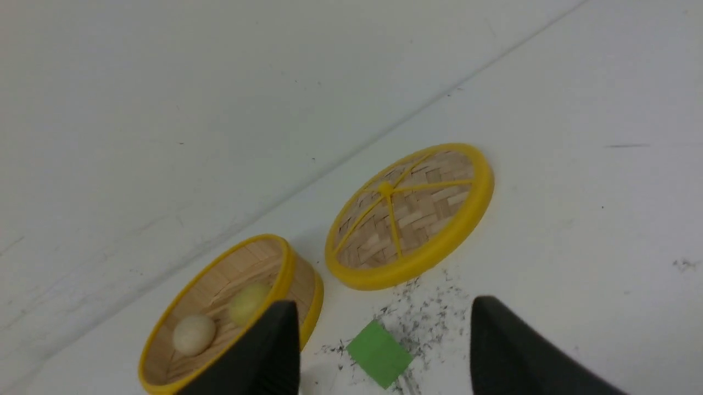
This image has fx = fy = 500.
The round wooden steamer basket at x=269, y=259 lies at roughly 65.4 cm from the camera.
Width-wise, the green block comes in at 4.7 cm.
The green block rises 3.4 cm from the work surface.
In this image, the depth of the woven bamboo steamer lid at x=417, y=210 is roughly 52.6 cm.
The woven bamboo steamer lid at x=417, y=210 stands 4.1 cm high.
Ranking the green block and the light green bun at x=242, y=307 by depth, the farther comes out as the light green bun.
